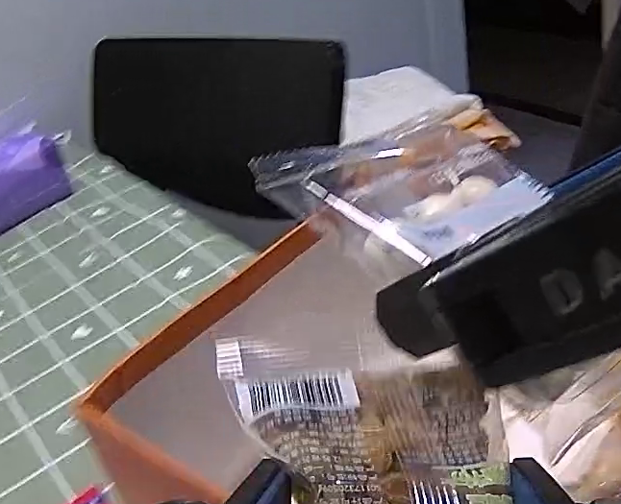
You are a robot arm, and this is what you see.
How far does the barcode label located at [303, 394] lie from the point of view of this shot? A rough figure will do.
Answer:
The depth is 0.15 metres.
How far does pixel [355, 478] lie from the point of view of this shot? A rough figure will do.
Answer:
The depth is 0.14 metres.
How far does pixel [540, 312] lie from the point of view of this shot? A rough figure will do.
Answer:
The depth is 0.09 metres.
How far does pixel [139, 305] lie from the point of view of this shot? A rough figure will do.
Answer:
The depth is 0.55 metres.
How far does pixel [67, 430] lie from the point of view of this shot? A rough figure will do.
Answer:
The depth is 0.44 metres.
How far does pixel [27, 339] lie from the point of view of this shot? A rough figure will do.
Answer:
The depth is 0.54 metres.
